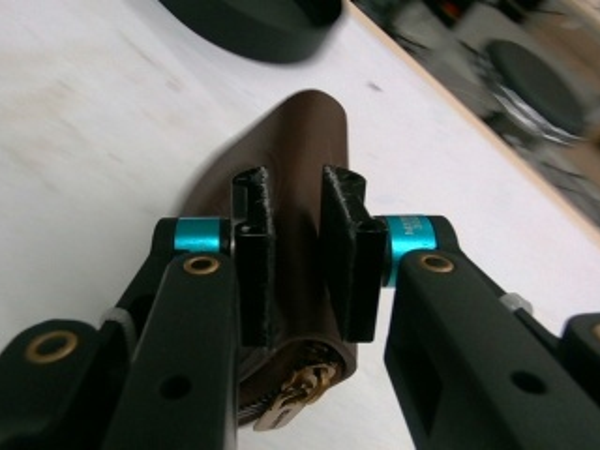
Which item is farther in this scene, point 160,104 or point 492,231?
point 492,231

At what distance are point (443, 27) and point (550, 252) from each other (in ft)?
8.177

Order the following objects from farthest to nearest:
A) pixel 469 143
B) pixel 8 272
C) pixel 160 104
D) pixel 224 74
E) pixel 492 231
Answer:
pixel 469 143 → pixel 492 231 → pixel 224 74 → pixel 160 104 → pixel 8 272

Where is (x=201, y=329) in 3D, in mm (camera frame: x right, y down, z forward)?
(-15, 16, 60)

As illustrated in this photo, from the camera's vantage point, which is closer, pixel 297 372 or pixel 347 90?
pixel 297 372

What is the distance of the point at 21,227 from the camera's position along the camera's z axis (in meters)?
0.149

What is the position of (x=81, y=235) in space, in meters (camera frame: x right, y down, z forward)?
(-0.090, 0.004, 0.160)

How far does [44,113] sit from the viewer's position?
0.589 feet

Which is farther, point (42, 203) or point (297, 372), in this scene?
point (42, 203)

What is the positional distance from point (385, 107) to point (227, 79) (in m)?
0.138

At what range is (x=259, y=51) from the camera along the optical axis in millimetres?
277

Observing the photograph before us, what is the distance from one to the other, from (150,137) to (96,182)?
0.041m

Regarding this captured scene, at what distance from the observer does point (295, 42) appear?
0.920ft

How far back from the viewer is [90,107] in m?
0.194

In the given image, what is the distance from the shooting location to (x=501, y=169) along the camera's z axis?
0.379 m

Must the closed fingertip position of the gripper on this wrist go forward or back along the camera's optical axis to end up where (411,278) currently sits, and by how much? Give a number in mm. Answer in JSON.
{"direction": "back", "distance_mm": 37}

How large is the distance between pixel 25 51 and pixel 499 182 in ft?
1.170

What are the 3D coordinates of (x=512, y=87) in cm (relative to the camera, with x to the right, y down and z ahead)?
(46.5, -30.4, 93.8)

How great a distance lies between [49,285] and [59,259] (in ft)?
0.037

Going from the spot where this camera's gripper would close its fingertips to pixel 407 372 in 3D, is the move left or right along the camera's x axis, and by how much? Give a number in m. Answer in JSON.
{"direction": "right", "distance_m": 0.022}

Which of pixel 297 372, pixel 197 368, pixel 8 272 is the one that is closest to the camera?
pixel 197 368

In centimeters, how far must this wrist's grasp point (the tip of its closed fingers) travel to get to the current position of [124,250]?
9.0

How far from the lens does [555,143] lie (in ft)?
3.207

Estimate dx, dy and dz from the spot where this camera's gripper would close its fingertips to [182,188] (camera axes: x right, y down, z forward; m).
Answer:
(-0.056, -0.024, 0.084)

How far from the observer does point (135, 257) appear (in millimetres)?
167

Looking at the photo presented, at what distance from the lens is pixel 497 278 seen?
289mm

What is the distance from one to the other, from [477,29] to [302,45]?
62.58 inches
